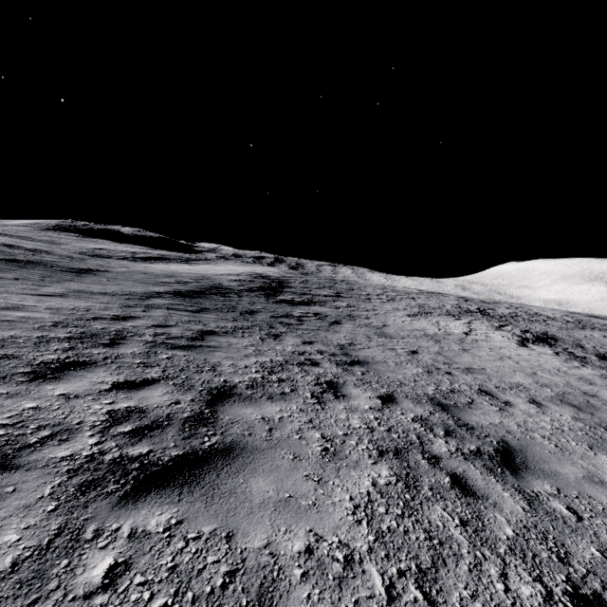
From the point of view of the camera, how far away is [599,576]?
2334mm

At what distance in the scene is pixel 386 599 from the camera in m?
1.81

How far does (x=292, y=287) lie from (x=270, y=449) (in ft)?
69.1

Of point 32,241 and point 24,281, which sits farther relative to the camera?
point 32,241

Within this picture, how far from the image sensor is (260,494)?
2471 mm

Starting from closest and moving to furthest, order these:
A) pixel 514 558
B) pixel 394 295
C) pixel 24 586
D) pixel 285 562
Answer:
pixel 24 586 → pixel 285 562 → pixel 514 558 → pixel 394 295

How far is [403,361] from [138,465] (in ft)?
26.1

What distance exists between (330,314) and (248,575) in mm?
14842

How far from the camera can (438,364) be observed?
947cm

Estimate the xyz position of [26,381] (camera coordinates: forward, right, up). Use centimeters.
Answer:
(355, -324, -91)

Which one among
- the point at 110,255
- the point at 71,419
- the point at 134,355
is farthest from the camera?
the point at 110,255

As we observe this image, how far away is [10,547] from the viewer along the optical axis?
1.67 meters

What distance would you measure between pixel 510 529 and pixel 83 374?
5.07m

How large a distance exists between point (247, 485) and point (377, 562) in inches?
43.9

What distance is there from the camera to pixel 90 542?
1791 millimetres

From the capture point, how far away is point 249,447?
3.13 metres

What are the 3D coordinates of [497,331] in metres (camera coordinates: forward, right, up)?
(20.09, 12.84, -1.85)

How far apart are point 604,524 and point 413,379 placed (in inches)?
171

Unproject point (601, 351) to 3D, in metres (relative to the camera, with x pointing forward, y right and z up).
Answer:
(18.12, 17.81, -2.86)

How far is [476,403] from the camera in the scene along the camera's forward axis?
633cm

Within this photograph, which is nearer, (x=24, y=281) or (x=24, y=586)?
(x=24, y=586)

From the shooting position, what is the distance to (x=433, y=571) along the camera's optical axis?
2074 mm

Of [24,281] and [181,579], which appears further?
[24,281]
